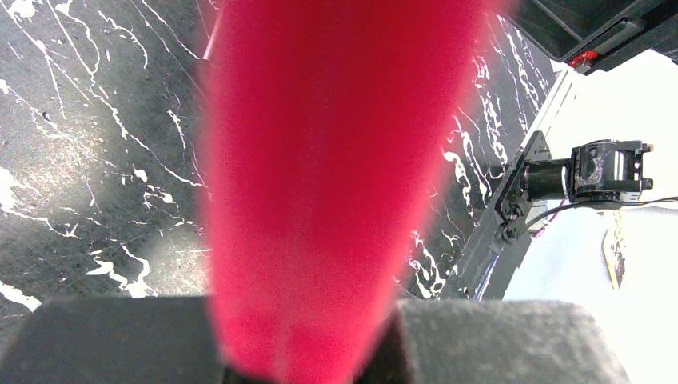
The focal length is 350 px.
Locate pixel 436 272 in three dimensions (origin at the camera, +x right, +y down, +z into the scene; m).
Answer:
(0.123, 0.091, 0.409)

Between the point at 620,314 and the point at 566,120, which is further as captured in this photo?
the point at 620,314

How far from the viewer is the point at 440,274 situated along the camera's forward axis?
41.3cm

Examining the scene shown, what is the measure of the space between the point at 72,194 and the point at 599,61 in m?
0.341

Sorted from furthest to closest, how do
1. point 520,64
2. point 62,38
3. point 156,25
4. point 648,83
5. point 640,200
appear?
point 648,83, point 520,64, point 640,200, point 156,25, point 62,38

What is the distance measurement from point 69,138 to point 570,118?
0.809m

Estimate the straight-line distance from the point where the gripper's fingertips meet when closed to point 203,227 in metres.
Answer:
0.134

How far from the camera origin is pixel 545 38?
237 mm

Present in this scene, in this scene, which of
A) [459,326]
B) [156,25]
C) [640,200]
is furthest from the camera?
[640,200]

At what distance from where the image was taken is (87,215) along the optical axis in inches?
8.11

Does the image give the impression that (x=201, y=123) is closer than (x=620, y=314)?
Yes

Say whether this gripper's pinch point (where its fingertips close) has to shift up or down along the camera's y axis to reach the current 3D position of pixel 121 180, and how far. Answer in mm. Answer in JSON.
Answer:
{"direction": "up", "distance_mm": 27}

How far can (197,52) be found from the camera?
0.817ft

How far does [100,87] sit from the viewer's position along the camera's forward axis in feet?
0.696

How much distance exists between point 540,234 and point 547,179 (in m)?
0.127

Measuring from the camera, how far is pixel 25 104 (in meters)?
0.190

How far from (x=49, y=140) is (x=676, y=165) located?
61.6 cm

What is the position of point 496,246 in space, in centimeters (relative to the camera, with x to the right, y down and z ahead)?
(23.5, 7.3, 49.5)

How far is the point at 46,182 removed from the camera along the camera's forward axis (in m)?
0.195

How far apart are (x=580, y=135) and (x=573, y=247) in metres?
0.238

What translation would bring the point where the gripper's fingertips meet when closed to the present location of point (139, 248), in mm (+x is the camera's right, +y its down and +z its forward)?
(-123, 17, 73)

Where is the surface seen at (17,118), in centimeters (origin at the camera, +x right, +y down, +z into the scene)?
(-17.4, -4.3, 18.8)

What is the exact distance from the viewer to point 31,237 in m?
0.190

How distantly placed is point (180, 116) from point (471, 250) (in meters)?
0.384

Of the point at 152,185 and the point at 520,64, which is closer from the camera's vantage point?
the point at 152,185

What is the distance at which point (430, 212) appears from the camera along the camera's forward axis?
1.329ft

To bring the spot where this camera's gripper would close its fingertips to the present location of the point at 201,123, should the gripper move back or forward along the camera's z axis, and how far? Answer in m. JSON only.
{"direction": "forward", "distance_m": 0.100}
